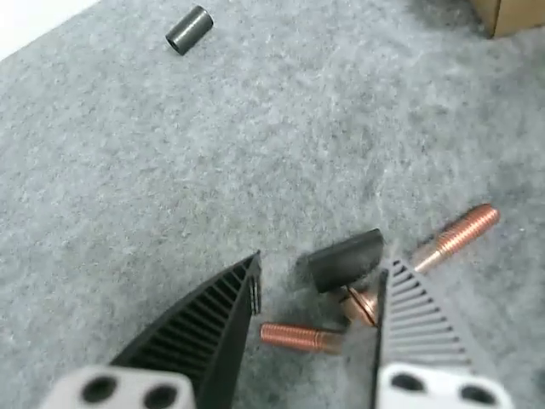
Question: Give me the depth of point (x=313, y=310). I need it in m.
Answer: 0.164 m.

Question: Now determine: point (x=231, y=261) or point (x=373, y=263), which is farther from the camera?
Answer: Point (x=231, y=261).

Question: How far apart, point to point, are point (x=489, y=119) and point (x=313, y=310) in m?
Answer: 0.116 m.

